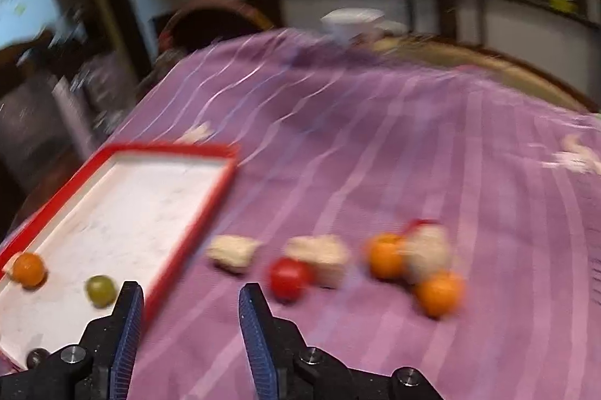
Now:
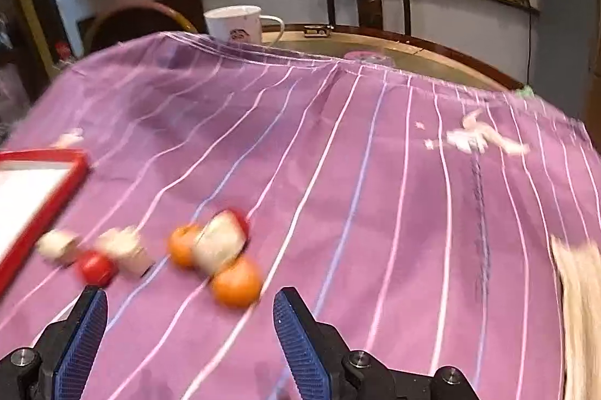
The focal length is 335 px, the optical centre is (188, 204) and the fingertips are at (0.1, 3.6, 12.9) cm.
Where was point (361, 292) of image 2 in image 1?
[532, 304]
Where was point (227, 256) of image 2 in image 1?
[434, 267]
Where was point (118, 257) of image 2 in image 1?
[319, 266]
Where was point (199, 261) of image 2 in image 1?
[409, 271]
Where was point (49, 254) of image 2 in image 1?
[231, 260]
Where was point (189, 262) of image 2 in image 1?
[394, 272]
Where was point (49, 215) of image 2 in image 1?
[206, 216]
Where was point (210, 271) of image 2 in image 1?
[416, 281]
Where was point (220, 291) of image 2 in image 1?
[428, 302]
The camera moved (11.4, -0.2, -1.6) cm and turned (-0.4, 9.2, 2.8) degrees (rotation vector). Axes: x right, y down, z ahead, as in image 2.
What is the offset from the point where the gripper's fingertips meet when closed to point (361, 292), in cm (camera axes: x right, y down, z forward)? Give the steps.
Same point in image 1: (532, 304)
Lens distortion: too large to triangulate
Depth by eye ≈ 20.3 cm
Right of the camera ≈ 11.9 cm
Down from the camera ≈ 6.1 cm
Offset = (right, down, depth) - fingertips = (11.9, 6.1, 20.3) - (0.1, 3.6, 12.9) = (11.8, 2.5, 7.4) cm
Is that point where the fingertips would close? no
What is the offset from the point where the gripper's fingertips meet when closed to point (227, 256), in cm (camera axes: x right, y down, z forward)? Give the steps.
Same point in image 1: (434, 267)
Lens distortion: too large to triangulate
Depth by eye ≈ 21.6 cm
Right of the camera = (x - centre x) · depth / focal length = (227 - 188) · 21.6 / 335 = 2.5 cm
Down from the camera = (y - centre y) · depth / focal length = (256 - 204) · 21.6 / 335 = 3.4 cm
Offset = (right, down, depth) - fingertips = (2.5, 3.4, 21.6) - (0.1, 3.6, 12.9) = (2.4, -0.2, 8.7) cm
Is that point where the fingertips would close? no
